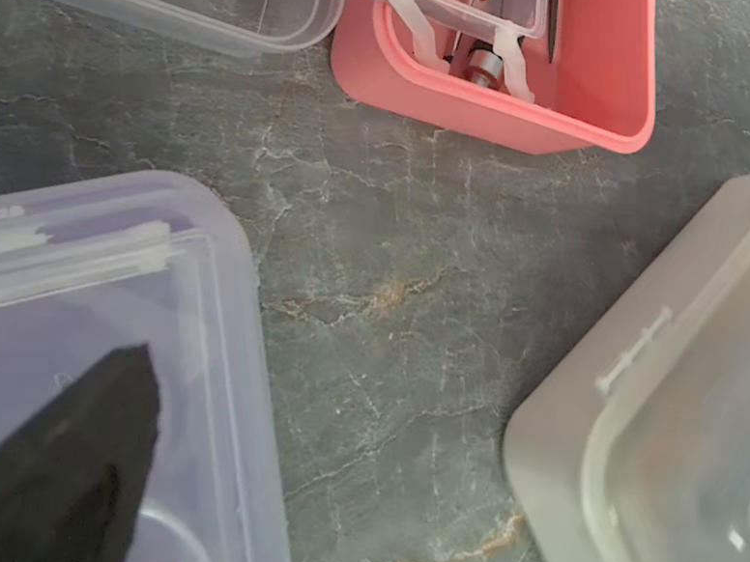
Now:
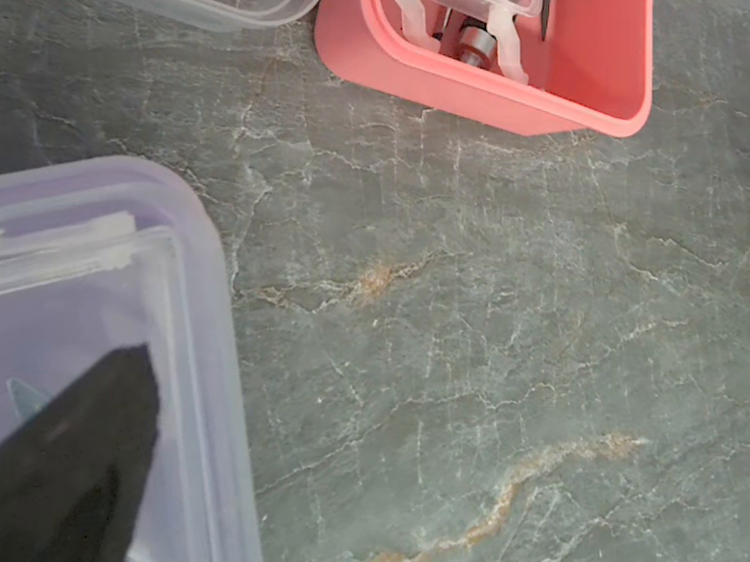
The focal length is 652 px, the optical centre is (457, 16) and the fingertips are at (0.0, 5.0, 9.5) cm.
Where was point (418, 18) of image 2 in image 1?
[429, 41]
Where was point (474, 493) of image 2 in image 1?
[488, 505]
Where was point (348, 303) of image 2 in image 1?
[364, 317]
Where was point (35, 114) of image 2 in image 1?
[72, 136]
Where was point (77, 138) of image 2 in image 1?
[110, 158]
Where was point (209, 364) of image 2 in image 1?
[239, 367]
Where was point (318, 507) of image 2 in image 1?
[337, 515]
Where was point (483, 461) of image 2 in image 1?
[497, 473]
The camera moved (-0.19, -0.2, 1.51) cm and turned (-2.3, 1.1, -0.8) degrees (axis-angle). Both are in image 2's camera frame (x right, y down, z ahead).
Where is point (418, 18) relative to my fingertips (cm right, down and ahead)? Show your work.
Match in image 1: (429, 41)
Lens distortion: small
Corrected for the turn = (429, 41) rotated by (2.3, -1.1, 0.8) degrees = (416, 14)
Shift in y = 14 - 18 = -4 px, too small to triangulate
Depth ~ 24.1 cm
Right of the camera = (x - centre x) * depth / focal length = (418 - 457) * 24.1 / 652 = -1.4 cm
Down from the camera = (y - centre y) * depth / focal length = (18 - 16) * 24.1 / 652 = 0.1 cm
From the fingertips = (right, down, depth) - fingertips = (-1.4, 0.1, 24.1) - (0.0, 5.0, 9.5) = (-1.4, -4.9, 14.6) cm
Is that point where the fingertips would close? no
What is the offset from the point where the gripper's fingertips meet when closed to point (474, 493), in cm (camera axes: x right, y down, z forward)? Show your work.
Match in image 1: (488, 505)
Lens distortion: small
Corrected for the turn = (488, 505) rotated by (2.3, -1.1, 0.8) degrees = (468, 465)
Shift in y = 465 - 493 = -28 px
Pixels from centre = 465 - 16 = 449 px
Depth = (focal length * move down - pixels from centre * move ahead) / shift = (652 * (-0.2) - 449 * 1.51) / (-28) = (-130.4 - 677.99) / (-28) = -808.39 / (-28) = 28.9 cm
Right of the camera ~ 0.7 cm
Down from the camera ~ 19.9 cm
From the fingertips = (right, down, depth) - fingertips = (0.7, 19.9, 28.9) - (0.0, 5.0, 9.5) = (0.7, 14.9, 19.4) cm
Is that point where the fingertips would close? no
